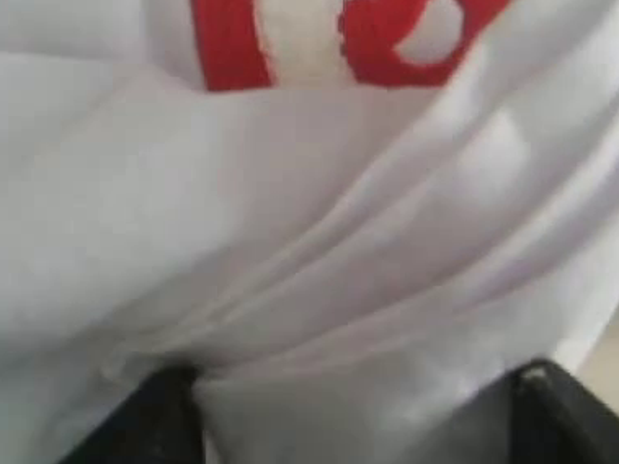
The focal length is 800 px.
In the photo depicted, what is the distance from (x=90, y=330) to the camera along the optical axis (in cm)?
12.0

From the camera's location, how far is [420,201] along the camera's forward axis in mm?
124

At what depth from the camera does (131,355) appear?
0.395 ft

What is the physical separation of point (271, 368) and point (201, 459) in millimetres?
16

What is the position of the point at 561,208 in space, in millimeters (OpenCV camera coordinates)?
(41, -4, 129)

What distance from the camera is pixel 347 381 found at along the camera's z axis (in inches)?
4.74

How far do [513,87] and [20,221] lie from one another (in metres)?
0.080

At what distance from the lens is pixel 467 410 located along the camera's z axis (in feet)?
0.410

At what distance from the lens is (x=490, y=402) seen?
126mm

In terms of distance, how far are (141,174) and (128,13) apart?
28mm

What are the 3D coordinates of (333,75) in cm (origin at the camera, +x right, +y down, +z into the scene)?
(0.4, -2.7, 14.0)

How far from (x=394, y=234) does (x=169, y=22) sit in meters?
0.050

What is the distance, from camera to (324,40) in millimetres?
139

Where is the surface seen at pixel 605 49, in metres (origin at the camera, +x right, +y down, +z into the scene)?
(0.049, -0.030, 0.132)

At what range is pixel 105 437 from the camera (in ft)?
0.316

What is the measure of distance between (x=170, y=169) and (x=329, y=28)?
0.130ft

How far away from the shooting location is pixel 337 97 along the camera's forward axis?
0.439 ft

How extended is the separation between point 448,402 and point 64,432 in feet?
0.188
